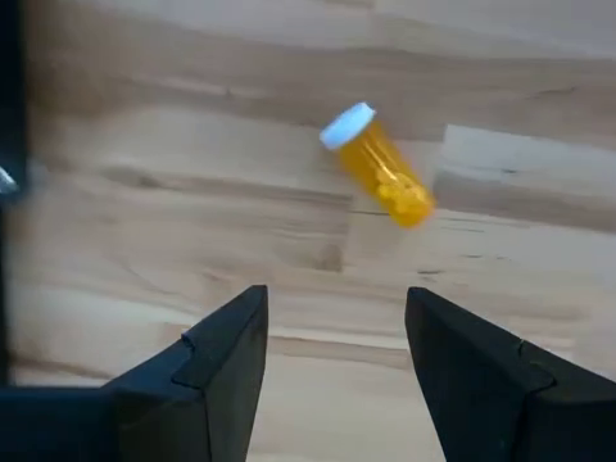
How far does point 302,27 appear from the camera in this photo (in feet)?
0.640

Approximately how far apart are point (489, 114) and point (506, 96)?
0.012m

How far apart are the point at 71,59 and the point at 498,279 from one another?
25.2cm

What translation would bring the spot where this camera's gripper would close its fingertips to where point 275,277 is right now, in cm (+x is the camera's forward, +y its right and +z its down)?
(12.5, -2.8, 0.6)

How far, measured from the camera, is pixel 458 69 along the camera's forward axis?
0.669 feet

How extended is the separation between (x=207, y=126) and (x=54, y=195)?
8.9cm

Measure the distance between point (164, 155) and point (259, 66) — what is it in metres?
0.065

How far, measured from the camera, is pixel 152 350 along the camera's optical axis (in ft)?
0.805

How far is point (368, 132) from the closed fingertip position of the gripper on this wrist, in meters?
0.118

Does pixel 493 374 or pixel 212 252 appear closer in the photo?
pixel 493 374

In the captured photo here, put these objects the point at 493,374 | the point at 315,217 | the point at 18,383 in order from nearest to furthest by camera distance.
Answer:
1. the point at 493,374
2. the point at 315,217
3. the point at 18,383

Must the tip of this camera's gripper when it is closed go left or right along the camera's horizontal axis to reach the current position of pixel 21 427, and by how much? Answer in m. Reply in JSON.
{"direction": "left", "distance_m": 0.034}

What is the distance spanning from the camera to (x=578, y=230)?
0.764ft

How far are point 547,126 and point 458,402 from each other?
187mm

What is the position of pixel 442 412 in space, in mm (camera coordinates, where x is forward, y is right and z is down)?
(85, 28, 38)

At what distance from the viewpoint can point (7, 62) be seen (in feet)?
0.583

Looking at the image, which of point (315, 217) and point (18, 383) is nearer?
point (315, 217)

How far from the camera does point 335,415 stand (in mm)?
265

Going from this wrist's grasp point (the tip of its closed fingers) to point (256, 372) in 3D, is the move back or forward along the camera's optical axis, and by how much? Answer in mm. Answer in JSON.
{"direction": "back", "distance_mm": 22}

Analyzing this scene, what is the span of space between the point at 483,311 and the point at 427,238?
0.060 metres

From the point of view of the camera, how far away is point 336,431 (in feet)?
0.883

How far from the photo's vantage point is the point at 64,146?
0.679 feet

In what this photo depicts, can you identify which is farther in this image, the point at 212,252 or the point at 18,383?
the point at 18,383

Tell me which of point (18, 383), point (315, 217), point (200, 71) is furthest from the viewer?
point (18, 383)

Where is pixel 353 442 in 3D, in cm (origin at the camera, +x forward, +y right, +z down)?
(27.2, 3.0, 13.9)

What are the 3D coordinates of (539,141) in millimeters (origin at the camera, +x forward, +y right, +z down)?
(217, 121, -47)

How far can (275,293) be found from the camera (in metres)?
0.237
